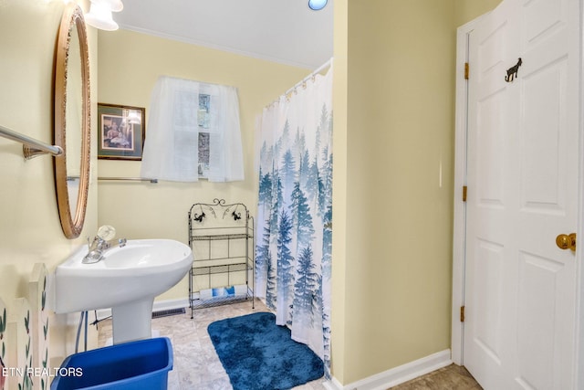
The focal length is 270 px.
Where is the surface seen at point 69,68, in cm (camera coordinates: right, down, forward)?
(-97, -55, 119)

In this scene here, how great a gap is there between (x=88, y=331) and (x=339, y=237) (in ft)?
5.45

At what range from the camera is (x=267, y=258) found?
100.0 inches

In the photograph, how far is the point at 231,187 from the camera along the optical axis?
2.80m

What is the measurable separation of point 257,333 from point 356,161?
153 centimetres

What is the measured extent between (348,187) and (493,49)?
1129 millimetres

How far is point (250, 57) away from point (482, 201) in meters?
2.47

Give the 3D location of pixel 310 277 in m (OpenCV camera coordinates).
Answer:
(0.13, 0.57, 1.88)

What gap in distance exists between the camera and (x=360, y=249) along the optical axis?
59.4 inches

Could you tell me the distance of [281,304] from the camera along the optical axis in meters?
2.21

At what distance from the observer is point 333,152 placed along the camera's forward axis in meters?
1.58

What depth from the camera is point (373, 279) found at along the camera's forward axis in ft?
5.08

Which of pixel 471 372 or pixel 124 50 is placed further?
pixel 124 50

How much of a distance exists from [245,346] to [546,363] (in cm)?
166

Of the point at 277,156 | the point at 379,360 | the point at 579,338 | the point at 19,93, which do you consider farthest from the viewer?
the point at 277,156

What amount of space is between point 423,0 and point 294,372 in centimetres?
242

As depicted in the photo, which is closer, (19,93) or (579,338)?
(19,93)

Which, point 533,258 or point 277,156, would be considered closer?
point 533,258

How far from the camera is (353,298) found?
1498 millimetres

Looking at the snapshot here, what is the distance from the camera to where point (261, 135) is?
2.70 meters

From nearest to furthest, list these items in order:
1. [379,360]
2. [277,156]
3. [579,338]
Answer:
[579,338], [379,360], [277,156]

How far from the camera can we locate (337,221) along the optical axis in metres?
1.54

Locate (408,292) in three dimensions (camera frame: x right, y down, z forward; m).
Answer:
(0.72, 0.60, 1.68)
